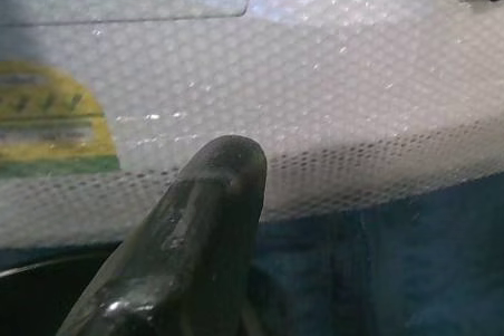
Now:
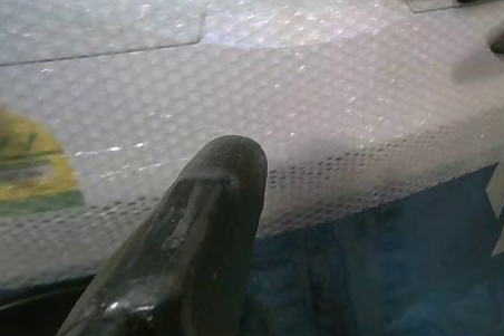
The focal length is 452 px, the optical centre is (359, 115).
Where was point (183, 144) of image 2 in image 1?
[220, 117]
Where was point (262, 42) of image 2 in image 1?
[306, 21]
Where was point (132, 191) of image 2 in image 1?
[166, 160]
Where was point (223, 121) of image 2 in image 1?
[261, 97]
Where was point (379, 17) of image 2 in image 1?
[424, 3]
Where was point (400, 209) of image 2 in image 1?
[428, 203]
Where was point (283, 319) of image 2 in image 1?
[302, 305]
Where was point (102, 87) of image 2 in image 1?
[147, 53]
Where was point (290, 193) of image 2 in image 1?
[320, 177]
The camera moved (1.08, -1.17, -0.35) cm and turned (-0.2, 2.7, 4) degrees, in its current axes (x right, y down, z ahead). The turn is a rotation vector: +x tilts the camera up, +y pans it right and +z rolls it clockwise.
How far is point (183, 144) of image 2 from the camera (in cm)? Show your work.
Match in image 1: (220, 117)
Lens distortion: small
Without the rotation = (220, 117) rotated by (0.2, -2.7, -4) degrees = (197, 126)
Parallax in y = 126 - 144 = -18 px
Pixels from centre = 126 - 115 = 11 px
Depth = (focal length * move down - pixels from centre * move ahead) / parallax = (452 * (-1.17) - 11 * (-0.35)) / (-18) = (-528.84 - (-3.85)) / (-18) = -524.99 / (-18) = 29.2 cm
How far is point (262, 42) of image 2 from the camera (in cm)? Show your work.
Match in image 1: (306, 21)
Lens distortion: small
Without the rotation = (306, 21) rotated by (0.2, -2.7, -4) degrees = (278, 23)
Parallax in y = 23 - 42 = -19 px
Pixels from centre = 23 - 115 = -92 px
Depth = (focal length * move down - pixels from centre * move ahead) / parallax = (452 * (-1.17) - (-92) * (-0.35)) / (-19) = (-528.84 - 32.2) / (-19) = -561.04 / (-19) = 29.5 cm
